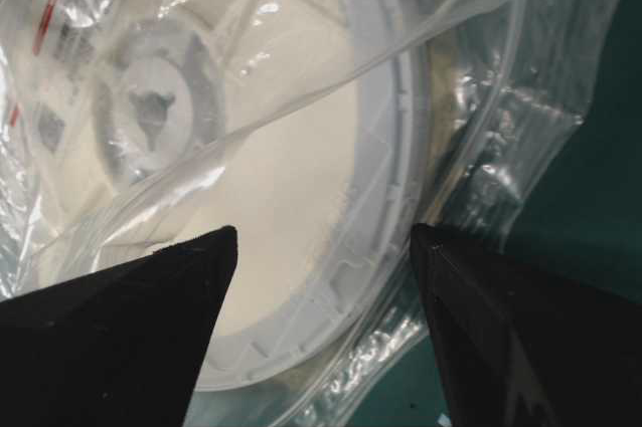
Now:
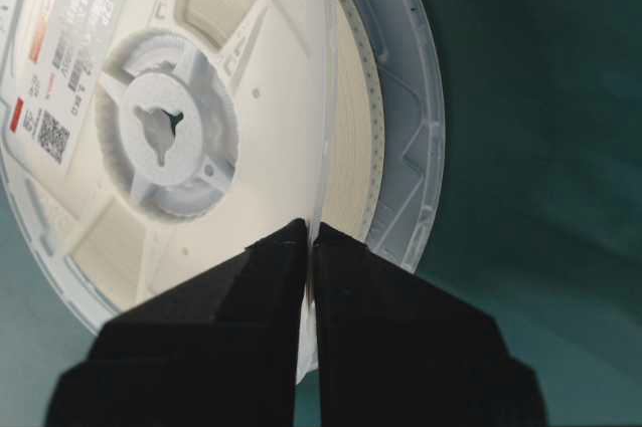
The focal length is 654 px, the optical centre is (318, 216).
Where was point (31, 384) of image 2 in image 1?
out of view
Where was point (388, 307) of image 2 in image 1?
on the gripper
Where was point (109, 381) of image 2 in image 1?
on the gripper
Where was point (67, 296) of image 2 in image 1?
out of view
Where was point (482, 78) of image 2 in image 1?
out of view
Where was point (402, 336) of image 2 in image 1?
on the gripper
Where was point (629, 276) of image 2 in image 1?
out of view
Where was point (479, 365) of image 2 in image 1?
on the gripper
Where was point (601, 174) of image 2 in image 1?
out of view
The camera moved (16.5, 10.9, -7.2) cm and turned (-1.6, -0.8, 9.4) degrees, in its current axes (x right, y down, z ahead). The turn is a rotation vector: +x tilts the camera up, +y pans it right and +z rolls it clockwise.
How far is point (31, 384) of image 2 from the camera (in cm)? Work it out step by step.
Match in image 1: out of view, so can't triangulate
Estimated depth ≈ 28.9 cm
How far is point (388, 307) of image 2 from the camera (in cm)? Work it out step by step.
Match in image 1: it moves with the camera, so can't triangulate
Estimated depth ≈ 9.2 cm
